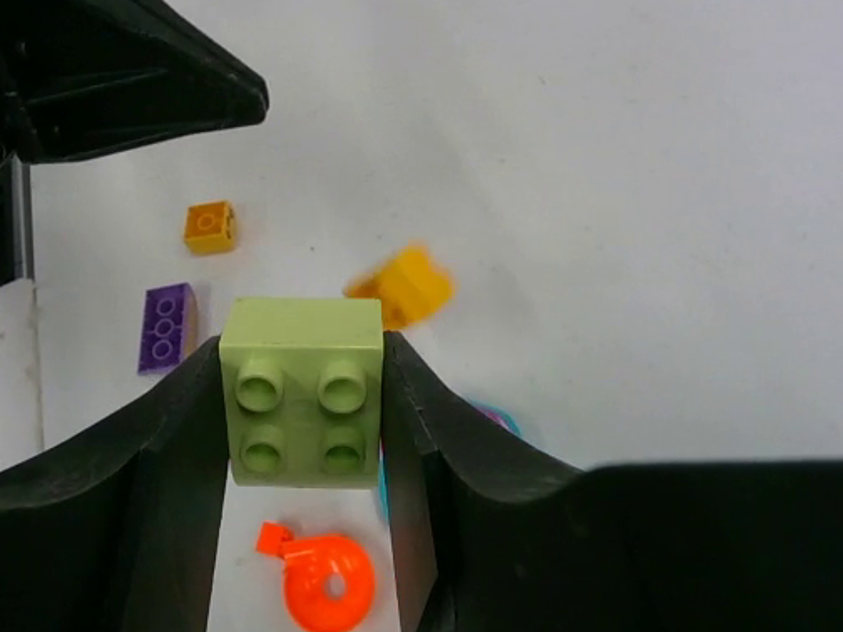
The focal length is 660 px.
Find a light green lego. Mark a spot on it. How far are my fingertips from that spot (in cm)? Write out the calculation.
Where the fingertips would meet: at (308, 349), depth ≈ 14.9 cm
Light green lego: at (300, 358), depth ≈ 12.8 cm
Forward = object depth - fingertip depth = 12.8 - 14.9 = -2.1 cm
Right of the fingertips ≈ -0.1 cm
Down from the fingertips ≈ -0.1 cm
Distance = √(forward² + right² + down²) = √((-2.1)² + (-0.1)² + (-0.1)²) = 2.1 cm
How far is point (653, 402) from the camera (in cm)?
35.4
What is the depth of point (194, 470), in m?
0.100
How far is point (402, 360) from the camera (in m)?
0.123
